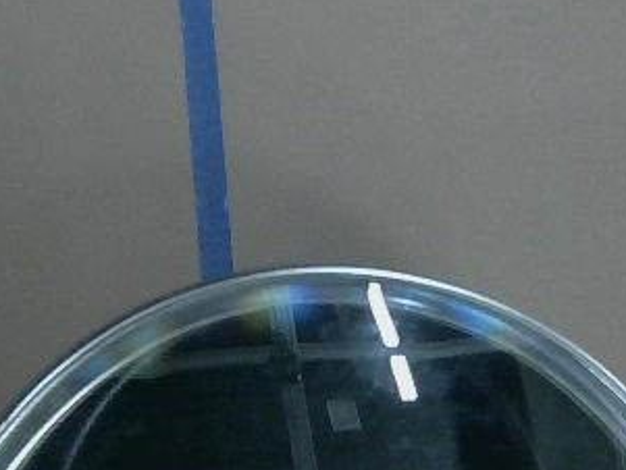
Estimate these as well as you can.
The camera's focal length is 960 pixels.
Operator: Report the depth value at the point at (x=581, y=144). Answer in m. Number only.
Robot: 0.300
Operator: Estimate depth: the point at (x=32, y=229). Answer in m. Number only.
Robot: 0.289
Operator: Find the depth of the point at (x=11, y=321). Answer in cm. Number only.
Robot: 28.8
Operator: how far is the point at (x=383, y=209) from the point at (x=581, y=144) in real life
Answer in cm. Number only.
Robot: 6.5
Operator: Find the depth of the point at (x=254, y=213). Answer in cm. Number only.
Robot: 29.3
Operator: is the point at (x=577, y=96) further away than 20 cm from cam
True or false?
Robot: True
